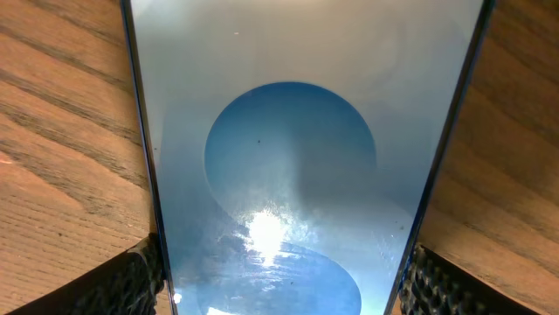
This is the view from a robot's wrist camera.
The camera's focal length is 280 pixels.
end effector lateral offset to the phone (cm): 0.6 right
the phone camera depth (cm): 7.1
up/down move to align with the phone (tool frame) (cm): 5.6 up
